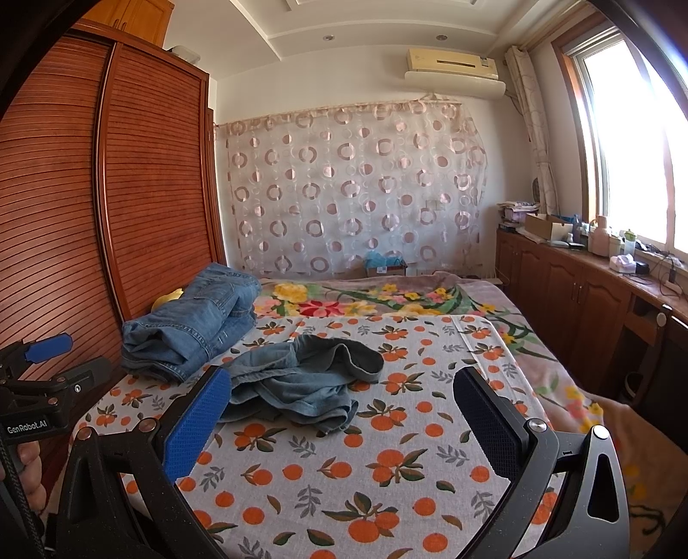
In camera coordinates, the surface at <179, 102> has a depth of three feet.
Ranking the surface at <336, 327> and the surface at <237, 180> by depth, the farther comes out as the surface at <237, 180>.
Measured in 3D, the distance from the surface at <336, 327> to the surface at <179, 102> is four feet.
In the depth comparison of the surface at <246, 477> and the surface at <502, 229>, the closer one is the surface at <246, 477>.
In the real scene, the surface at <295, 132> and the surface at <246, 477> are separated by eight feet, point to point.
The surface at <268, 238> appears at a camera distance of seven feet.
